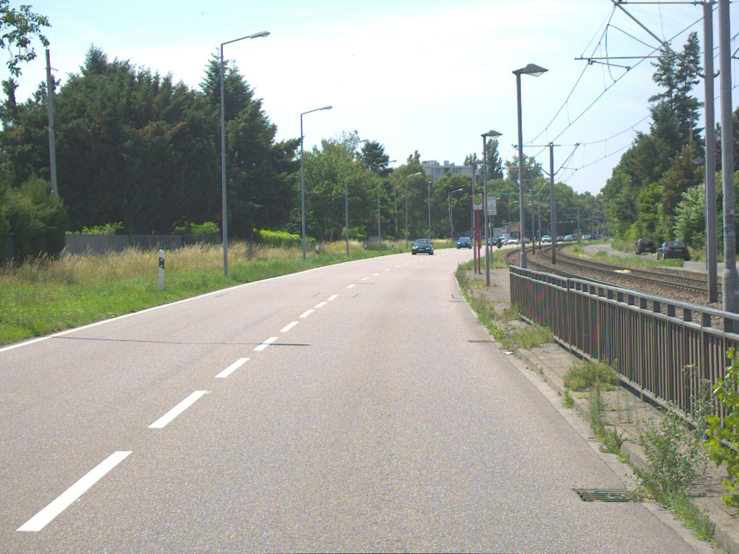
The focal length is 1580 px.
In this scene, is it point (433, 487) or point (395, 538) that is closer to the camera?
point (395, 538)

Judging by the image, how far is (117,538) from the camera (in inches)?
313

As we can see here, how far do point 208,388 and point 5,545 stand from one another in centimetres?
767

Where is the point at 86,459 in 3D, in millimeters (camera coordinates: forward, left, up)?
(10654, 1900, -1215)

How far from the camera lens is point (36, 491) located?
9.37 meters

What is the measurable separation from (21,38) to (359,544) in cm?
4299

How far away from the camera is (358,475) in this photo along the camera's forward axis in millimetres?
10142

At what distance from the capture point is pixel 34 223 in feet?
223

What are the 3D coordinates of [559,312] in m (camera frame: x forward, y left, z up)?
(22.92, -2.75, -0.52)

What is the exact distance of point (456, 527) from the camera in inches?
330

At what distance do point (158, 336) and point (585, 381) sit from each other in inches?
377

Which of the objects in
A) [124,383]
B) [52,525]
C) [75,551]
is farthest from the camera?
[124,383]

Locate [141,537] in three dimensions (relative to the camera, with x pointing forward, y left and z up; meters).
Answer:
(7.93, 1.14, -1.30)

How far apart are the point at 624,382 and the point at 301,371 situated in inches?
156

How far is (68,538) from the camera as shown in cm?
791

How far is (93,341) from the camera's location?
22.0 metres

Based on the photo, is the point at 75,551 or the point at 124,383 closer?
the point at 75,551

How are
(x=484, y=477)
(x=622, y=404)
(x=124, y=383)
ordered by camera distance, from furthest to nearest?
1. (x=124, y=383)
2. (x=622, y=404)
3. (x=484, y=477)

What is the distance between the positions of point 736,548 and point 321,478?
3052 millimetres

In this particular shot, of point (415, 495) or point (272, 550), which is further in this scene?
point (415, 495)

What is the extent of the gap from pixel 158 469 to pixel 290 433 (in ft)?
6.75

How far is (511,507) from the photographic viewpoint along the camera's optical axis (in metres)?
8.98

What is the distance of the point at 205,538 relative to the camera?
805cm
